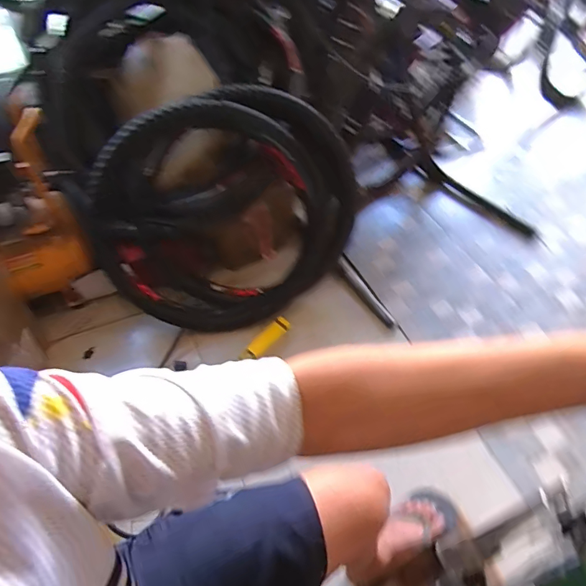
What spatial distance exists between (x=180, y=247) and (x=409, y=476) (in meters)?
0.941

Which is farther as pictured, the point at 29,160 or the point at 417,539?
the point at 29,160

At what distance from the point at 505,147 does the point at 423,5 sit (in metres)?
1.108

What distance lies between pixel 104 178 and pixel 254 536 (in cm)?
100.0

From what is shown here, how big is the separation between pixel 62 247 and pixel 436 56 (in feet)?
4.606

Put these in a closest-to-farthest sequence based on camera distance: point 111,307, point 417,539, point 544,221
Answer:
point 417,539 < point 111,307 < point 544,221

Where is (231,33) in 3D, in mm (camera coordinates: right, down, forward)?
(-176, -743, 1252)

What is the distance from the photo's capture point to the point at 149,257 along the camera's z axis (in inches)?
56.26

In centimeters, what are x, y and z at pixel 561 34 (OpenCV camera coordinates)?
(127.3, -122.7, 205.5)

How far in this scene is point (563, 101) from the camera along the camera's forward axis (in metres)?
2.207

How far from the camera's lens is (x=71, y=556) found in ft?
0.743

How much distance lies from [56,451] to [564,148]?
8.412 ft

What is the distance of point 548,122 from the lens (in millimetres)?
2189

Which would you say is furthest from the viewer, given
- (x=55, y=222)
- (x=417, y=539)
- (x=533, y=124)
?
(x=533, y=124)

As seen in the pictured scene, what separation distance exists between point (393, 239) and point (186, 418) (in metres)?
1.547

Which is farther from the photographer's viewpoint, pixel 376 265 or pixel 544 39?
pixel 544 39

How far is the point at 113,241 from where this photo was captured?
136.9cm

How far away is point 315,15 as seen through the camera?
1.294m

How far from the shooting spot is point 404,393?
0.306 metres

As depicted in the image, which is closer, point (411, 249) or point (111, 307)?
point (111, 307)

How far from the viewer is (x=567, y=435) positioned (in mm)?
1066

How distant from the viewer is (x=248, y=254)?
145.6 centimetres

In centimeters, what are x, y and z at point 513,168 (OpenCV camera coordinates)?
(111.1, -63.0, 220.0)
